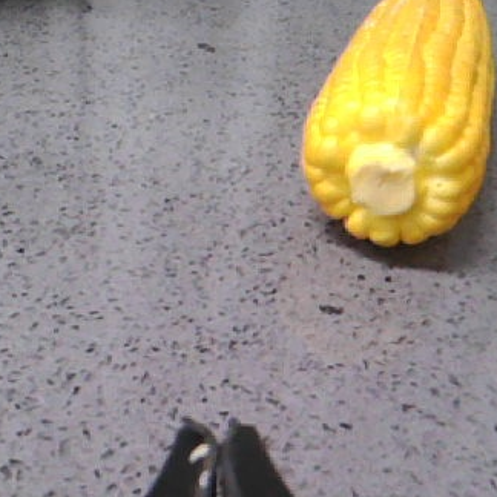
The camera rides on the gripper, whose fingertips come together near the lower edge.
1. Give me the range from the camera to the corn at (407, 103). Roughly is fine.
about 192 mm
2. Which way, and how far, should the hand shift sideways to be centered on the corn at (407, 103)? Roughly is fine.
right: 48 mm
